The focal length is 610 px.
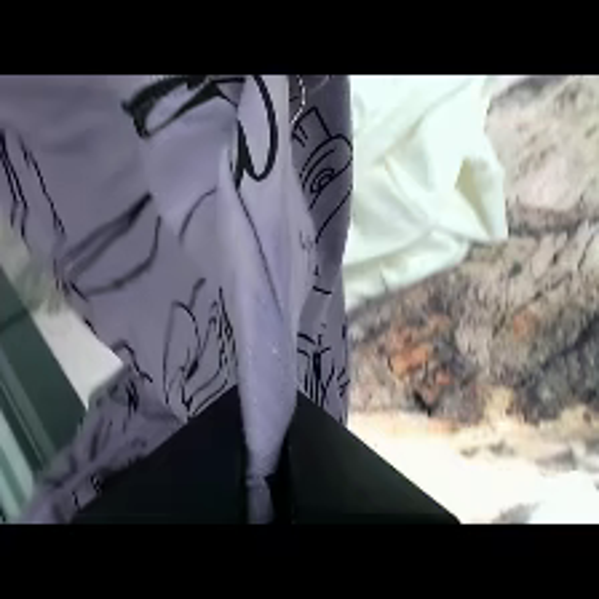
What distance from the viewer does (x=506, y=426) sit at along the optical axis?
509mm

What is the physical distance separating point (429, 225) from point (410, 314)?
0.084 m

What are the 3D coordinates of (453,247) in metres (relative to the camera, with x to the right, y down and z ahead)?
(0.184, -0.080, 0.582)

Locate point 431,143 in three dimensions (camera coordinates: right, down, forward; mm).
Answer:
(161, -176, 573)

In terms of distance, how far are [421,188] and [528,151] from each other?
143mm

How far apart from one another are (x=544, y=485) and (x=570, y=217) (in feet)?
0.878

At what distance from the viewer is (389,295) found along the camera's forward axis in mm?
592

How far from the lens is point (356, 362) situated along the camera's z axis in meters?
0.561

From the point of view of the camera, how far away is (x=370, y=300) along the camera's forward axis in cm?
59.2

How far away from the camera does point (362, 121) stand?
23.24 inches

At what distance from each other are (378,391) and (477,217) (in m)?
0.191

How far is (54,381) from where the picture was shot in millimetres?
607

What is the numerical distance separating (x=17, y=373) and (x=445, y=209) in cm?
44.8

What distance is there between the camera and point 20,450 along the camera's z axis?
574mm

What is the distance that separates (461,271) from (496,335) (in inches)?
2.94

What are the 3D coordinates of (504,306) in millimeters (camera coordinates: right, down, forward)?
(225, -23, 564)

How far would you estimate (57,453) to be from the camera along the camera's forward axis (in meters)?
0.565

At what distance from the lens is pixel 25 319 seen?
2.147 ft
